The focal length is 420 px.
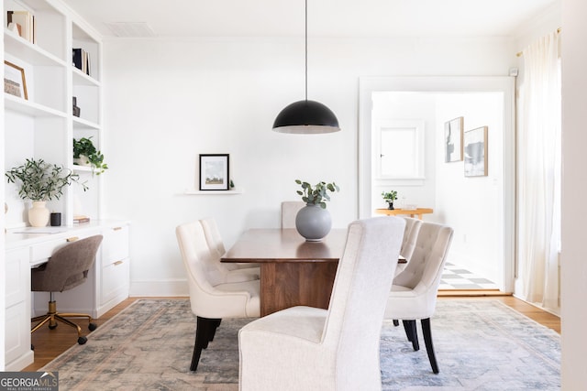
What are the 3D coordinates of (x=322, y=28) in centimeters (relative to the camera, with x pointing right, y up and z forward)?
(29, 166, 420)

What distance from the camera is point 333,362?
167cm

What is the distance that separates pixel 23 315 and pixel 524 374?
3.05 metres

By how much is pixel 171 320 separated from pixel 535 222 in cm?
337

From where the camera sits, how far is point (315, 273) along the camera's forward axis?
91.6 inches

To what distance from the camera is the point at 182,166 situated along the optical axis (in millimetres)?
4434

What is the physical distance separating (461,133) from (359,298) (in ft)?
15.8

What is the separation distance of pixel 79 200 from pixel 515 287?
4478mm

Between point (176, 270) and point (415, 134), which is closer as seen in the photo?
point (176, 270)

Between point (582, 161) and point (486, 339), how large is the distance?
221 centimetres

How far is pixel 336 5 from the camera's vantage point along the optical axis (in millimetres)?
3666

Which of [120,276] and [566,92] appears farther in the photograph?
[120,276]

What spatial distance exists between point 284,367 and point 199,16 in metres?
3.35

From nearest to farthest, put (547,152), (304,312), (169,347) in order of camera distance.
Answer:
(304,312) < (169,347) < (547,152)

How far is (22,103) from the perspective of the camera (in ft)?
10.00

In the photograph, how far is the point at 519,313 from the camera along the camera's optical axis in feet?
12.1

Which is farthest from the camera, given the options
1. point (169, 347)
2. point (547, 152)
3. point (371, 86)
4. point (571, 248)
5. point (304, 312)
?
point (371, 86)

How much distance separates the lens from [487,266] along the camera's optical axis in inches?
203

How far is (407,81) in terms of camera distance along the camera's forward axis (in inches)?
174

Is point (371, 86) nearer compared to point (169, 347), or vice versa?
point (169, 347)

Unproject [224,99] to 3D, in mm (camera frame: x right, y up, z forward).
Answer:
(-726, 1009, 4422)

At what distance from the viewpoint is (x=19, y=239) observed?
2.68 metres

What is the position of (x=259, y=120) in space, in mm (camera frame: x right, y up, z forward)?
(-361, 790, 4434)
